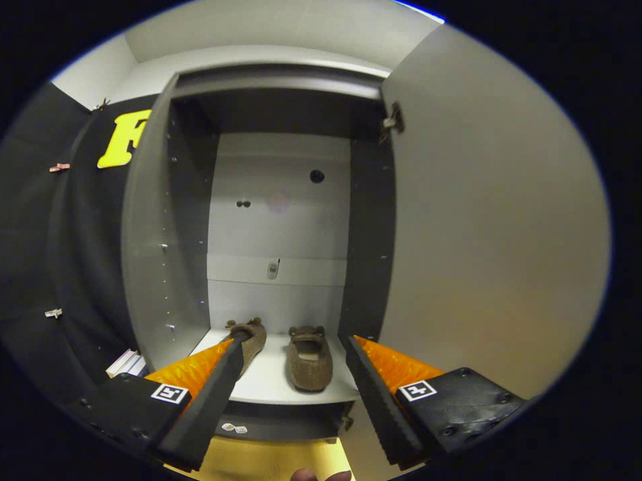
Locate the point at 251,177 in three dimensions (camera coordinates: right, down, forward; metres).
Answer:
(-0.158, -0.171, 0.475)

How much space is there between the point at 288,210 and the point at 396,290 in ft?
1.046

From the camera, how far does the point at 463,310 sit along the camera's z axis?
159mm

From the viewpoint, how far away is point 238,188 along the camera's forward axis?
1.545ft

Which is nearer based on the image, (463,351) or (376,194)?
(463,351)

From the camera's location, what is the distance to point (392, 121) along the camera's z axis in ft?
0.931

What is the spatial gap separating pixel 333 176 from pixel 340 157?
2.42 inches

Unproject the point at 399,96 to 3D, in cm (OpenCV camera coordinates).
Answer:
(12.9, -25.4, 25.0)

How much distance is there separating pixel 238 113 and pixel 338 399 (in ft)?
2.048

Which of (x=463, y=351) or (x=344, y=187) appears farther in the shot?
(x=344, y=187)

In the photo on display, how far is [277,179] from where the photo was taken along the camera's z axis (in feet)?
1.593

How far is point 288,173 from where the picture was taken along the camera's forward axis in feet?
1.604

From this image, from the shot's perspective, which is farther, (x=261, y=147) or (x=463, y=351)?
(x=261, y=147)

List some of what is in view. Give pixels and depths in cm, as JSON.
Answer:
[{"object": "shoe cabinet", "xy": [277, 220], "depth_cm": 49.2}, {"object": "white shelf", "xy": [271, 381], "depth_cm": 30.1}]

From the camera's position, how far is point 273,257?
499 mm

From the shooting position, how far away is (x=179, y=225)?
31.3cm

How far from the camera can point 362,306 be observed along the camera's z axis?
0.384 meters

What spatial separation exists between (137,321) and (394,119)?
484 millimetres
